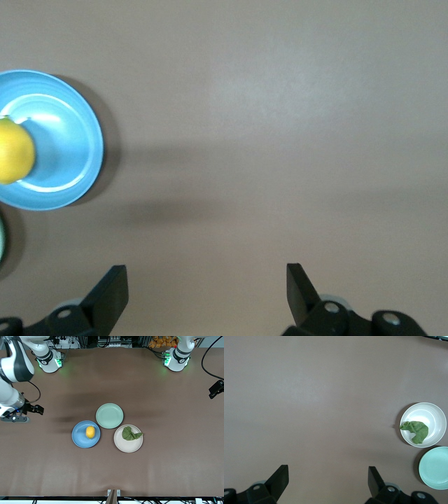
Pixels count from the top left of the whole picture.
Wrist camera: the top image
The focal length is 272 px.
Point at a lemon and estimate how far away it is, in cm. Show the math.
Position in the image: (14, 159)
Edges: (17, 124), (17, 180)
Size in the image = 180 - 124 = 56 px
Physical size ~ 7.9 cm
Distance from the camera = focal length * physical size / size in the image = 272 * 7.9 / 56 = 38.4 cm
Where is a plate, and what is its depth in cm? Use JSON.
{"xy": [70, 147], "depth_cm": 40.1}
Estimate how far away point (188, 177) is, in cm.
41.8
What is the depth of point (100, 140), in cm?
39.0
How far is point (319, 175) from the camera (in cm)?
41.9
